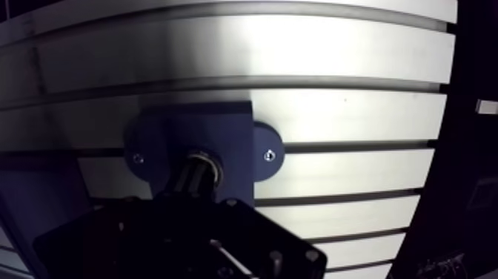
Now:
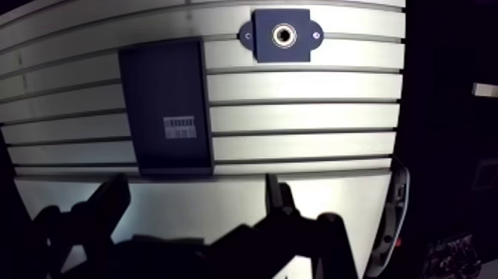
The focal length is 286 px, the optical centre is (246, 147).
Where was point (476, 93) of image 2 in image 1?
[480, 111]
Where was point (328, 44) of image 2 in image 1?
[292, 164]
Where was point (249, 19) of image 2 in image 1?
[137, 124]
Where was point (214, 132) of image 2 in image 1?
hidden
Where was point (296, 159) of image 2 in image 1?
out of view
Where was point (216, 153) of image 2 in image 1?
out of view
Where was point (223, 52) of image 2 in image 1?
[107, 175]
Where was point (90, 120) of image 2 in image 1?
out of view
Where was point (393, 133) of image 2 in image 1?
[387, 265]
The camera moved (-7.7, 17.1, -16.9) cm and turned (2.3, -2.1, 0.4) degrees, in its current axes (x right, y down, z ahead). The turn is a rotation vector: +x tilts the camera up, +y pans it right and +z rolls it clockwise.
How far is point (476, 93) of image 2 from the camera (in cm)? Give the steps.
Same point in image 1: (480, 111)
Lens distortion: too large to triangulate
Depth by eye ≈ 130.7 cm
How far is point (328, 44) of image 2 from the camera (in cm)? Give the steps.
Same point in image 1: (292, 164)
Lens distortion: too large to triangulate
Depth by eye ≈ 38.4 cm
